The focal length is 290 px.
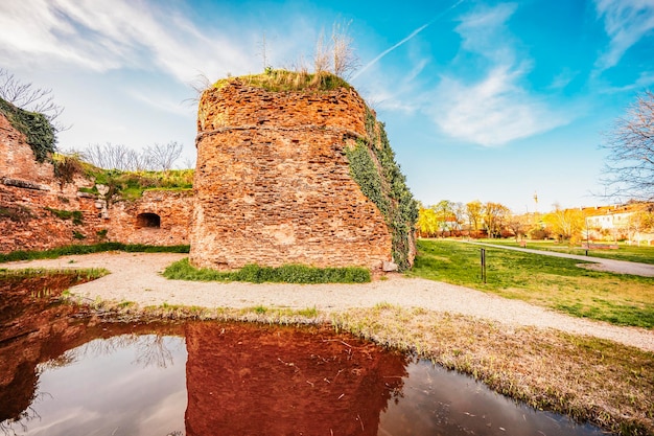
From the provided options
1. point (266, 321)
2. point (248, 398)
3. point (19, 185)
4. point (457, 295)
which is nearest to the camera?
point (248, 398)

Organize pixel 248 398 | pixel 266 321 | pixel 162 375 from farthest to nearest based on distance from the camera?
pixel 266 321 > pixel 162 375 > pixel 248 398

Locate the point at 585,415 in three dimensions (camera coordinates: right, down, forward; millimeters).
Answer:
(2895, 2211, 3201)

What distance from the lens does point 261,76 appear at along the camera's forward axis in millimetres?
11258

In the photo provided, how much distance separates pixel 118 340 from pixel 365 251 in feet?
24.6

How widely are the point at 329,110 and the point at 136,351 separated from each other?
9.29 m

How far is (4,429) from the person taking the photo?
9.76 feet

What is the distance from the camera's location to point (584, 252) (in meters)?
23.1

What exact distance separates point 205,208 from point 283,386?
337 inches

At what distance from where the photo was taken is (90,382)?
3.98 metres

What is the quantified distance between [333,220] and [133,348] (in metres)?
6.86

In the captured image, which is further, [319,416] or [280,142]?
[280,142]

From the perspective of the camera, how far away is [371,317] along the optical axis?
20.5 feet

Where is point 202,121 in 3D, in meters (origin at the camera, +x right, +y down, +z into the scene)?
(-5.16, -3.97, 11.81)

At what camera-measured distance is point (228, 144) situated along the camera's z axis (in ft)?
35.3

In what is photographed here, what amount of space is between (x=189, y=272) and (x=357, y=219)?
255 inches

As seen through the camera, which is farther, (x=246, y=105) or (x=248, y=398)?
(x=246, y=105)

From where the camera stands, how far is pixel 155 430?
3.05m

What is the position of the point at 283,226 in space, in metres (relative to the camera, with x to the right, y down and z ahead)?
(-1.56, 0.30, 10.31)

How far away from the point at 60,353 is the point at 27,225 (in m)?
14.5

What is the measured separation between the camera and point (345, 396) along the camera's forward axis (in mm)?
3602

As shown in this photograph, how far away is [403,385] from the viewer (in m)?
3.91

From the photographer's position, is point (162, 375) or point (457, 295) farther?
point (457, 295)
